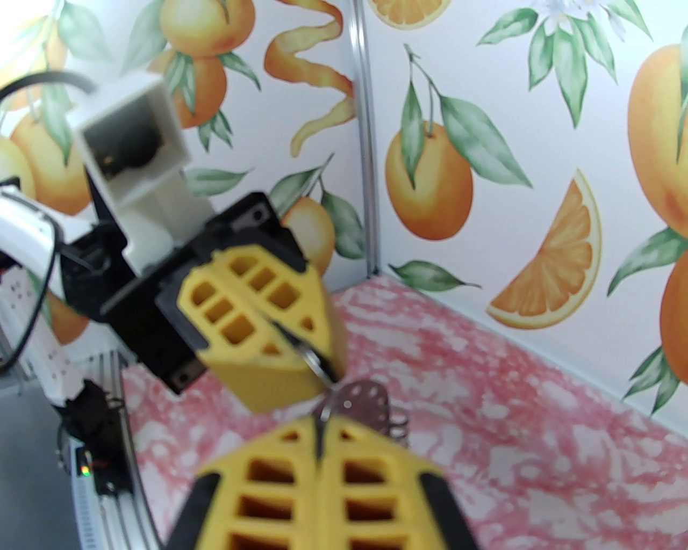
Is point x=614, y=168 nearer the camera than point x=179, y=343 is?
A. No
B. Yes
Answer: A. No
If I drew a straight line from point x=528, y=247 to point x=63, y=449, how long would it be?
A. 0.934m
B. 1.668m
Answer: A. 0.934m
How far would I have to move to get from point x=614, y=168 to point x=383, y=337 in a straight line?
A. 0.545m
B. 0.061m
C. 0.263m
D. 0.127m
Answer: A. 0.545m
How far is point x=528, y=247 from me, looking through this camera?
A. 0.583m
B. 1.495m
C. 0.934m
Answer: A. 0.583m
